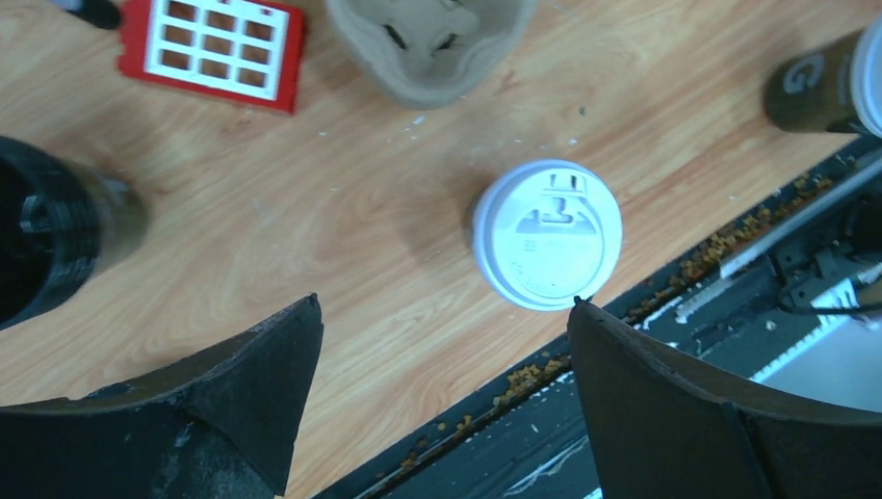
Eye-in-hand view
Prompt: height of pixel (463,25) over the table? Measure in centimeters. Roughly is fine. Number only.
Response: 4

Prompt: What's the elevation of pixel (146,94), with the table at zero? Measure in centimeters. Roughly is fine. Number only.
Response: 0

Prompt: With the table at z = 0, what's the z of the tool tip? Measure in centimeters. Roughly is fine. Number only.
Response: 20

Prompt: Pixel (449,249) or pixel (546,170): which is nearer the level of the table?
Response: pixel (449,249)

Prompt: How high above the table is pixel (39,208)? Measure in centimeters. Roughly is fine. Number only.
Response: 12

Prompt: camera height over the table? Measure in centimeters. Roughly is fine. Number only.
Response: 34

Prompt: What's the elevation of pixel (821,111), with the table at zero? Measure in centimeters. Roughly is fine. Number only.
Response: 6

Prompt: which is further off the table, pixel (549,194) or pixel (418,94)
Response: pixel (549,194)

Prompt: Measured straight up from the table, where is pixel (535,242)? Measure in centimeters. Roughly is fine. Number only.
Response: 11

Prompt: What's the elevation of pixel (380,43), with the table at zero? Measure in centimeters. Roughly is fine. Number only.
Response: 8

